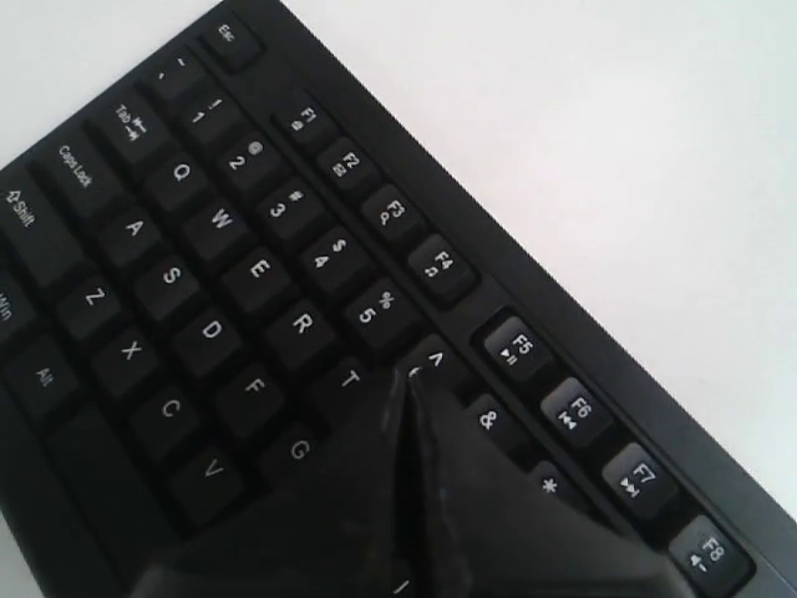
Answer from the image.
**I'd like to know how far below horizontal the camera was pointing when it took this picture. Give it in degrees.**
75 deg

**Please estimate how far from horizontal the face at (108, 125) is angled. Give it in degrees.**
6 deg

